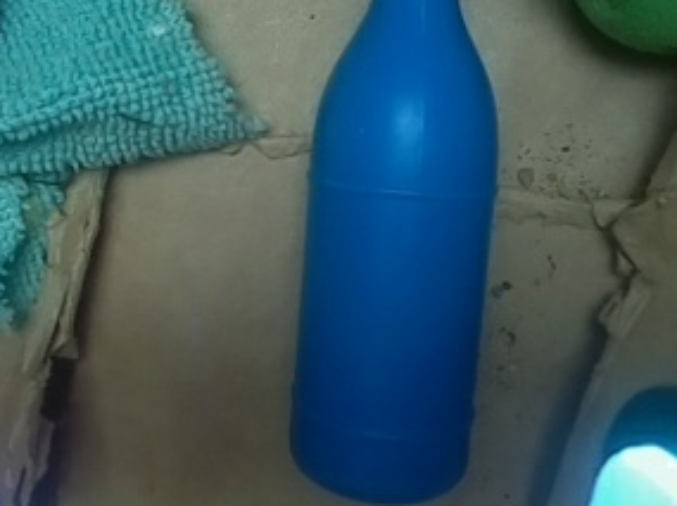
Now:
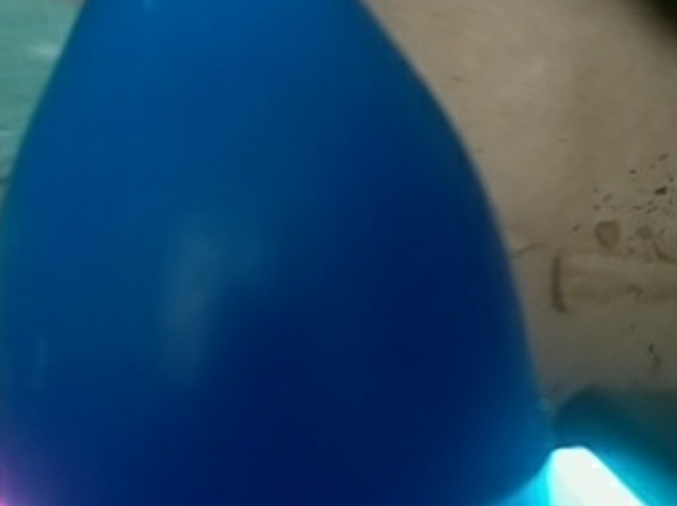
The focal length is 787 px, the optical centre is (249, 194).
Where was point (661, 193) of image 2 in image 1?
[566, 151]
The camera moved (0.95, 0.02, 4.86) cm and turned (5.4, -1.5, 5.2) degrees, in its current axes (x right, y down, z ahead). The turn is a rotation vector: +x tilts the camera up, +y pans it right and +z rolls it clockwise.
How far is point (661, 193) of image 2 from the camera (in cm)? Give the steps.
Same point in image 1: (566, 151)
Lens distortion: too large to triangulate
Depth by eye: about 10.4 cm
